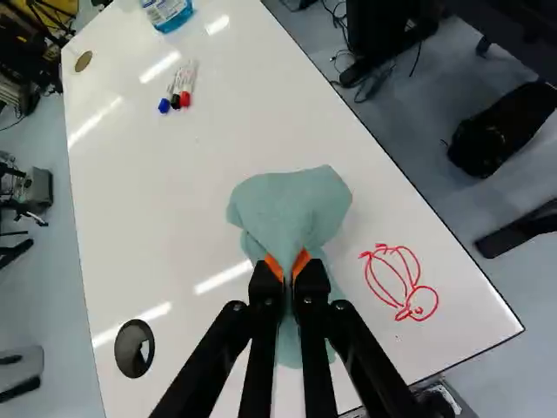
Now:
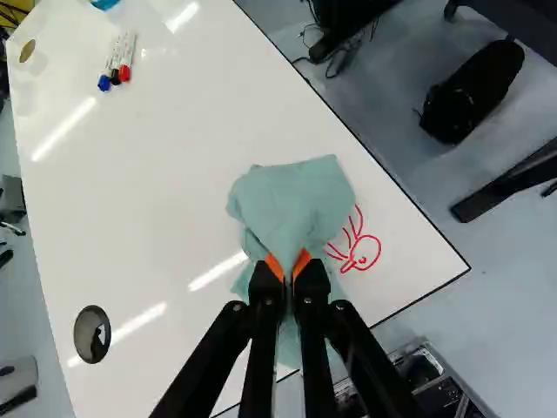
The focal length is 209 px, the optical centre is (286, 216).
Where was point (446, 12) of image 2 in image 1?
[478, 49]
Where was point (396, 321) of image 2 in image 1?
hidden
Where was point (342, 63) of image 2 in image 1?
[372, 89]
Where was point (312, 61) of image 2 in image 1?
[341, 85]
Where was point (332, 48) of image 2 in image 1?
[362, 74]
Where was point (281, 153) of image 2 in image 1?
hidden
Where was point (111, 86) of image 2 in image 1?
[171, 110]
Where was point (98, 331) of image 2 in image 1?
[141, 346]
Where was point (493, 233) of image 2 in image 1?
[516, 272]
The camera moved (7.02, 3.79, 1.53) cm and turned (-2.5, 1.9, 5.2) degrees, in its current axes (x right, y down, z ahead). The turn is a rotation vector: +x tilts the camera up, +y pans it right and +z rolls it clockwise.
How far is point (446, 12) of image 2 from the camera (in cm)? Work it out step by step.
Match in image 1: (478, 49)
Lens distortion: too large to triangulate
Estimated depth: about 102.7 cm
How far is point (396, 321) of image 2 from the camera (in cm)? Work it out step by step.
Match in image 1: hidden, so can't triangulate
Estimated depth: about 87.7 cm
